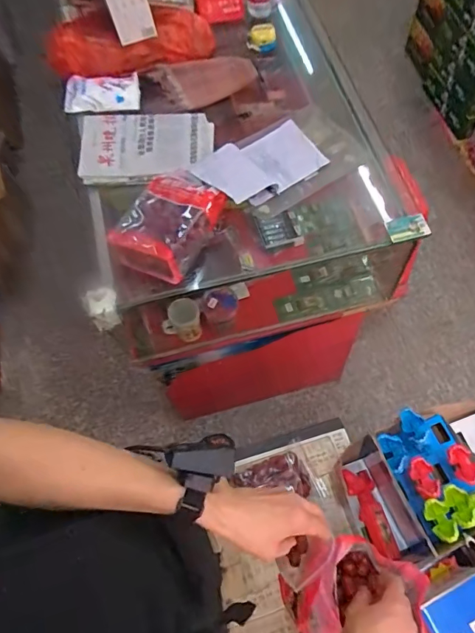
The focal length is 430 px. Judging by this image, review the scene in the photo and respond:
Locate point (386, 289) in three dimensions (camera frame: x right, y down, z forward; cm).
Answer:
(38.4, -6.3, 108.0)

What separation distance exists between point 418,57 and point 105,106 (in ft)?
5.84

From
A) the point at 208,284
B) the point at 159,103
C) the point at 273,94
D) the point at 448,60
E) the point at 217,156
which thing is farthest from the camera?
the point at 448,60

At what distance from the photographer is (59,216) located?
6.135 ft

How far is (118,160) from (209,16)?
528 millimetres

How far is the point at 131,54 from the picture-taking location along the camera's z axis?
1.10 meters

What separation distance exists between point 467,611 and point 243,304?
78.3 cm

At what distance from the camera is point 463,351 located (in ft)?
5.12

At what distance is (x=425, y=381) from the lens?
60.80 inches

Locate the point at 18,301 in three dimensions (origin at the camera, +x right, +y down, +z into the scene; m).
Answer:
(-0.786, -0.040, 1.646)

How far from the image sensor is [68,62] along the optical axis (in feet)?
3.79

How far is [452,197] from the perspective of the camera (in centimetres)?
194.0

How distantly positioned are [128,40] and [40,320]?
99.1 cm

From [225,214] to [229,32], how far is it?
1.794ft

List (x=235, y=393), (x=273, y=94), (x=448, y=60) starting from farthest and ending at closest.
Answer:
(x=448, y=60) > (x=235, y=393) > (x=273, y=94)

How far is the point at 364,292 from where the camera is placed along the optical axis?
42.79 inches

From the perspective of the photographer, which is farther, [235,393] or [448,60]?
[448,60]

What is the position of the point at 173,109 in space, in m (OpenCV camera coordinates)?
(-0.142, -0.474, 1.081)

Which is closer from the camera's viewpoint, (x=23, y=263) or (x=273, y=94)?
(x=273, y=94)

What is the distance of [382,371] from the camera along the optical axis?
1.58m

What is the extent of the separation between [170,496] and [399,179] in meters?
1.26

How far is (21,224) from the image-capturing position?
5.601ft

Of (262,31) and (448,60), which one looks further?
(448,60)
